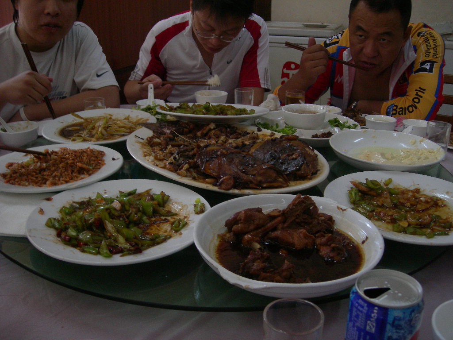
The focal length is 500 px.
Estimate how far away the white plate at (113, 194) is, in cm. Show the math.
Edges: (27, 220), (197, 220)
Actual size: about 24.6 cm
Size in the image = 197 - 27 = 170 px
Depth = focal length * actual size / size in the image = 500 * 24.6 / 170 = 72.4 cm
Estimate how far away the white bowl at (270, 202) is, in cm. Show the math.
Edges: (193, 239), (383, 253)
Actual size: about 24.7 cm
Size in the image = sqrt((383 - 193)^2 + (253 - 239)^2) = 191 px
Depth = focal length * actual size / size in the image = 500 * 24.7 / 191 = 64.7 cm
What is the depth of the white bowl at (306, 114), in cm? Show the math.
Edges: (282, 113), (326, 113)
Actual size: about 10.6 cm
Size in the image = 326 - 282 = 44 px
Depth = focal length * actual size / size in the image = 500 * 10.6 / 44 = 120.5 cm
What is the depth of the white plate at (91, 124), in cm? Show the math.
Edges: (46, 122), (155, 122)
Actual size: about 25.4 cm
Size in the image = 155 - 46 = 109 px
Depth = focal length * actual size / size in the image = 500 * 25.4 / 109 = 116.5 cm
